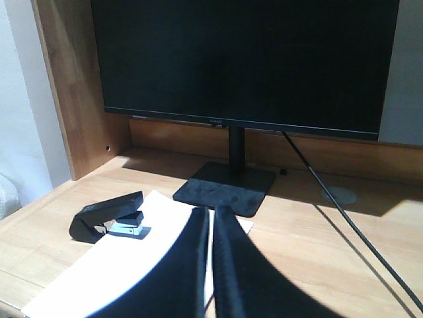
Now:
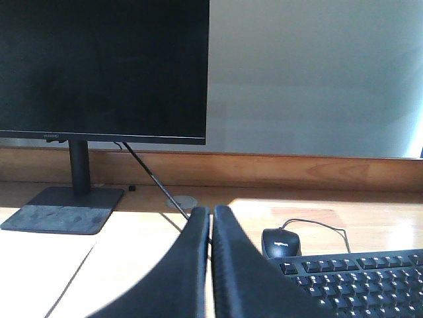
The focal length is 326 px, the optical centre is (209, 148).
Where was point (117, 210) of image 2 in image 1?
[270, 194]
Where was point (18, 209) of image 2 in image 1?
[185, 181]
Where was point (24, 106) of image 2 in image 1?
[194, 93]
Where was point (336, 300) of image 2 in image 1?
out of view
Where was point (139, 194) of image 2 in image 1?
[291, 180]
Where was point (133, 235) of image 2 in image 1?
[286, 225]
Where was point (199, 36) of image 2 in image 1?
[385, 13]
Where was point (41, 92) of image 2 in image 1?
[209, 80]
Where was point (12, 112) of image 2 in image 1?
[185, 98]
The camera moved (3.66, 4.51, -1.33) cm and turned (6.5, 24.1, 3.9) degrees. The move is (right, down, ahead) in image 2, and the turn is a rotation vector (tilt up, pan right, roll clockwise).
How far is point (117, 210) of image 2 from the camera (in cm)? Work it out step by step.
Same point in image 1: (270, 194)
Lens distortion: small
Corrected for the turn = (270, 194) rotated by (-6.5, -24.1, -3.9) degrees = (135, 234)
Disparity in y = 234 - 210 = 24 px
Pixels from centre = 234 - 148 = 86 px
Depth = (focal length * move down - pixels from centre * move ahead) / disparity = (326 * 4.51 - 86 * (-1.33)) / 24 = (1470.26 - (-114.38)) / 24 = 1584.64 / 24 = 66.0 cm
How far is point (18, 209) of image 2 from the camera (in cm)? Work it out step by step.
Same point in image 1: (185, 181)
Lens distortion: small
Corrected for the turn = (185, 181) rotated by (-6.5, -24.1, -3.9) degrees = (35, 234)
Disparity in y = 234 - 209 = 25 px
Pixels from centre = 234 - 148 = 86 px
Depth = (focal length * move down - pixels from centre * move ahead) / disparity = (326 * 4.51 - 86 * (-1.33)) / 25 = (1470.26 - (-114.38)) / 25 = 1584.64 / 25 = 63.4 cm
